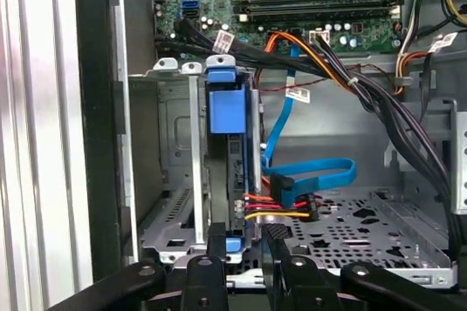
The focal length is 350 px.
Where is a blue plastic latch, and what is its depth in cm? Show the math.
Position in the image: (228, 104)
Opposite edges: (227, 91), (227, 133)
Apparent size = 133 − 91 = 42 px
Physical size ≈ 2.6 cm
Distance from the camera = focal length × physical size / apparent size = 350 × 2.6 / 42 = 21.7 cm
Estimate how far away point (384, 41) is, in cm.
34.1
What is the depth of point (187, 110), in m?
0.372
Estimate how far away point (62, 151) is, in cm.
39.0
